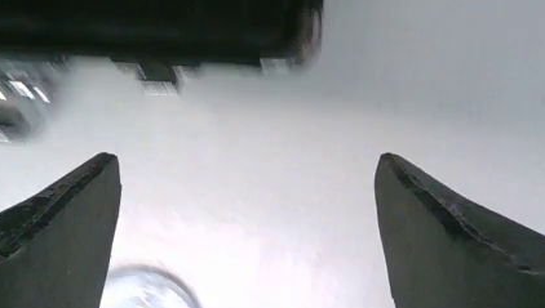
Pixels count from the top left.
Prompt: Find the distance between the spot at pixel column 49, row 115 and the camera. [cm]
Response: 21.1 centimeters

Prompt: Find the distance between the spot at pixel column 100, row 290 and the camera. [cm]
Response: 13.3 centimeters

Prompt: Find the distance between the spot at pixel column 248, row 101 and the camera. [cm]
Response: 21.1 centimeters

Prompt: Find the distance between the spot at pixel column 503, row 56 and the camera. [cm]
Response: 20.8 centimeters

